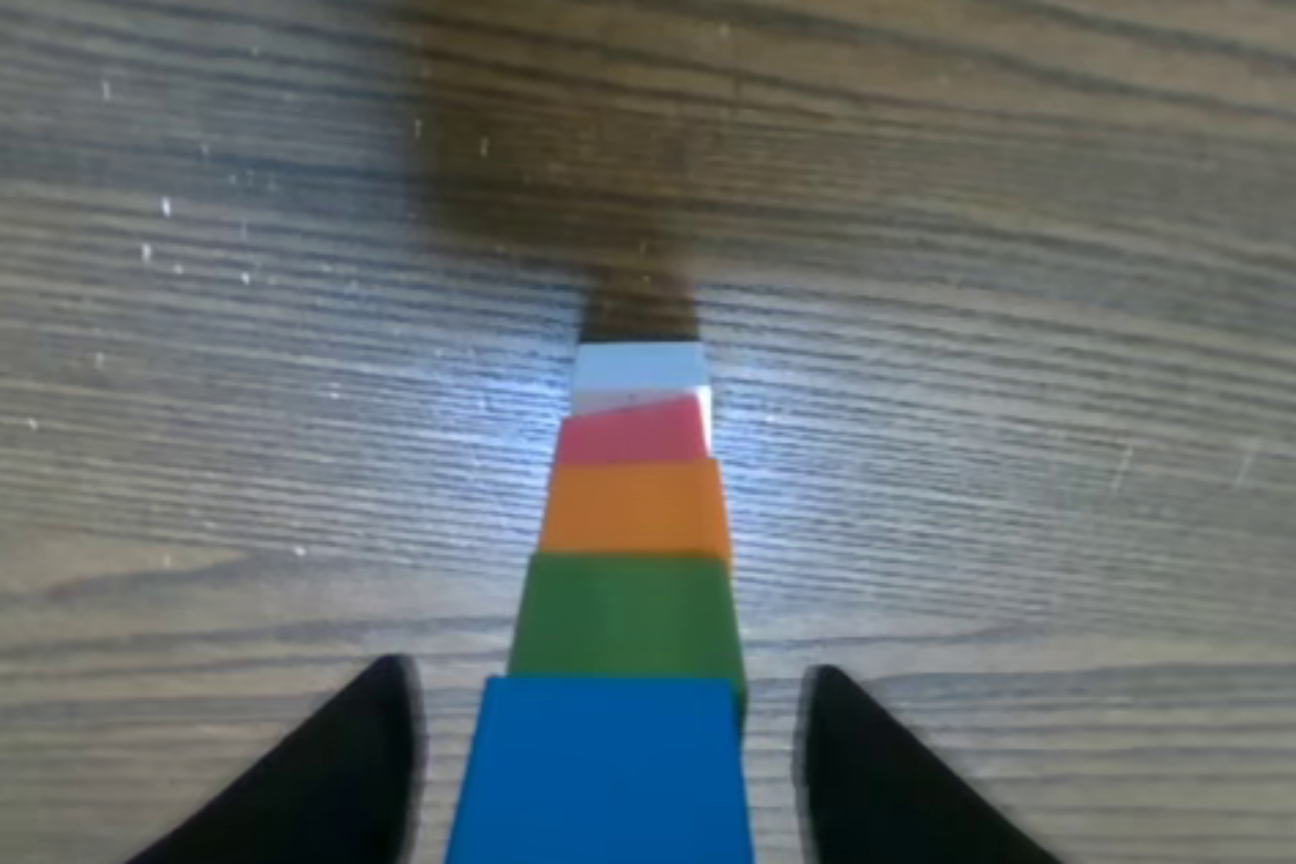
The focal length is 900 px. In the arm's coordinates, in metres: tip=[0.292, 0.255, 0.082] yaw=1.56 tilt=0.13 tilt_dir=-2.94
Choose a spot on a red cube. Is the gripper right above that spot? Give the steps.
Red cube: at (635, 427)
Where the gripper would land: (625, 410)
Offset right in the picture ≈ 0.002 m
Offset up in the picture ≈ 0.012 m
Picture right, in the arm's axes = (cos(yaw), sin(yaw)) = (cos(1.56), sin(1.56)) = (0.011, 1.000)
Picture up, in the arm's axes = (-sin(yaw), cos(yaw)) = (-1.000, 0.011)
Move = offset right × picture right + offset up × picture up = 0.002 × (0.011, 1.000) + 0.012 × (-1.000, 0.011) = (-0.012, 0.002) m
New position = tip + move = (0.292, 0.255) + (-0.012, 0.002) = (0.280, 0.257) m
Length of the move = √((-0.012)² + 0.002²) = 0.012 m
Lined up (within 0.02 m)? 0.012 < 0.02, so yes
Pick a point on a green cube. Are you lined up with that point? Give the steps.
Green cube: at (622, 616)
Where the gripper would land: (625, 410)
Offset right in the picture ≈ 0.001 m
Offset up in the picture ≈ 0.006 m, after correcting for the viewing angle (in raw pixels, the point is below the landing spot)
Picture right, in the arm's axes = (cos(yaw), sin(yaw)) = (cos(1.56), sin(1.56)) = (0.011, 1.000)
Picture up, in the arm's axes = (-sin(yaw), cos(yaw)) = (-1.000, 0.011)
Move = offset right × picture right + offset up × picture up = 0.001 × (0.011, 1.000) + 0.006 × (-1.000, 0.011) = (-0.006, 0.001) m
New position = tip + move = (0.292, 0.255) + (-0.006, 0.001) = (0.286, 0.256) m
Length of the move = √((-0.006)² + 0.001²) = 0.006 m
Lined up (within 0.02 m)? 0.006 < 0.02, so yes
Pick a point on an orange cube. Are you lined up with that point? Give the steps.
Orange cube: at (635, 507)
Where the gripper would land: (625, 410)
Offset right in the picture ≈ 0.002 m
Offset up in the picture ≈ 0.009 m, after correcting for the viewing angle (in raw pixels, the point is below the landing spot)
Picture right, in the arm's axes = (cos(yaw), sin(yaw)) = (cos(1.56), sin(1.56)) = (0.011, 1.000)
Picture up, in the arm's axes = (-sin(yaw), cos(yaw)) = (-1.000, 0.011)
Move = offset right × picture right + offset up × picture up = 0.002 × (0.011, 1.000) + 0.009 × (-1.000, 0.011) = (-0.009, 0.002) m
New position = tip + move = (0.292, 0.255) + (-0.009, 0.002) = (0.283, 0.257) m
Length of the move = √((-0.009)² + 0.002²) = 0.009 m
Lined up (within 0.02 m)? 0.009 < 0.02, so yes
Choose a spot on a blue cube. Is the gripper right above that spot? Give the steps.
Blue cube: at (605, 797)
Where the gripper would land: (625, 410)
Offset right in the picture ≈ 0.000 m
Offset up in the picture ≈ 0.007 m, after correcting for the viewing angle (in raw pixels, the point is below the landing spot)
Picture right, in the arm's axes = (cos(yaw), sin(yaw)) = (cos(1.56), sin(1.56)) = (0.011, 1.000)
Picture up, in the arm's axes = (-sin(yaw), cos(yaw)) = (-1.000, 0.011)
Move = offset right × picture right + offset up × picture up = 0.000 × (0.011, 1.000) + 0.007 × (-1.000, 0.011) = (-0.007, 0.000) m
New position = tip + move = (0.292, 0.255) + (-0.007, 0.000) = (0.285, 0.255) m
Length of the move = √((-0.007)² + 0.000²) = 0.007 m
Lined up (within 0.02 m)? 0.007 < 0.02, so yes
